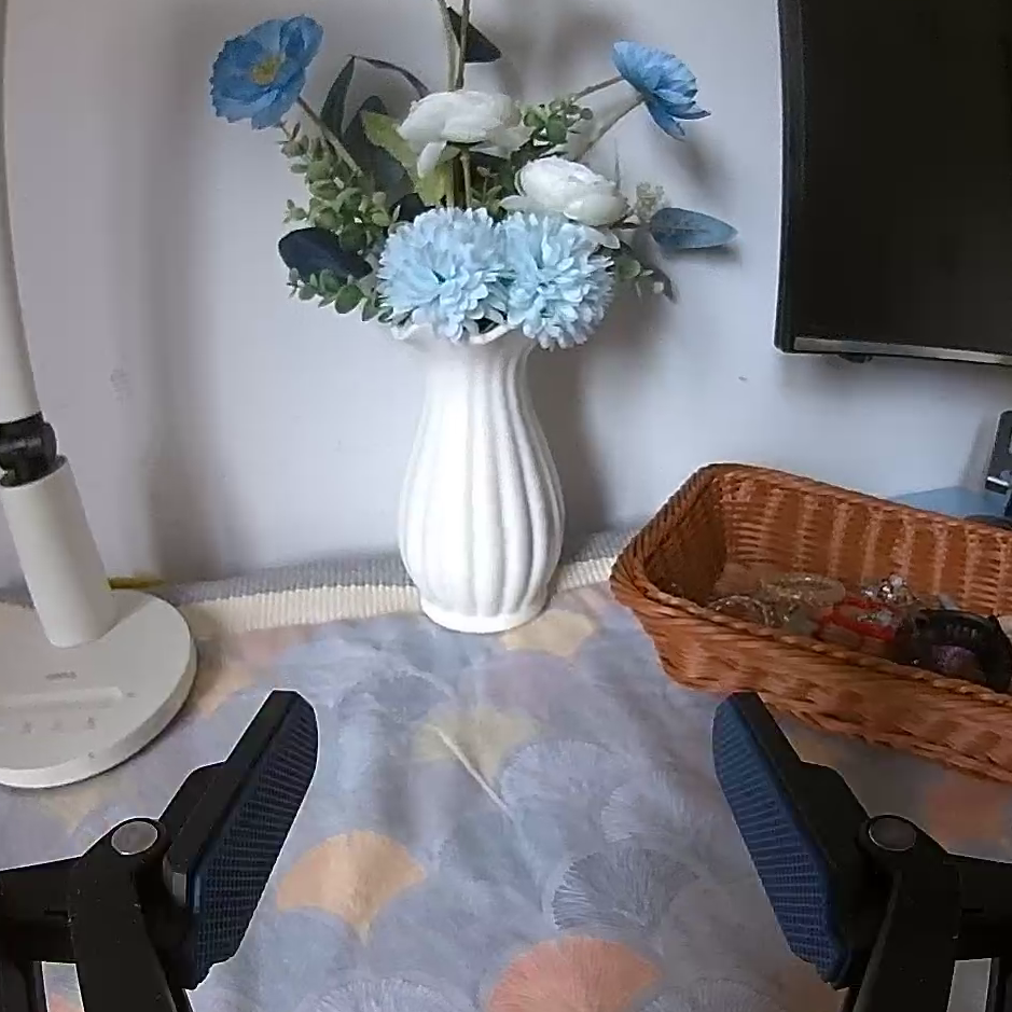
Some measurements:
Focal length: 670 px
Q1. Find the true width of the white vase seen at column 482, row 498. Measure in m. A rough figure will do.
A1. ~0.08 meters

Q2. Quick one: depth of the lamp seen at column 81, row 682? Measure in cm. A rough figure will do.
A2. ~29 centimeters

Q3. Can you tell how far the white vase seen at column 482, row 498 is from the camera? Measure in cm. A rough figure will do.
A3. ~33 centimeters

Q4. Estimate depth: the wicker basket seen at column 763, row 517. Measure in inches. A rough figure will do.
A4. ~16 inches

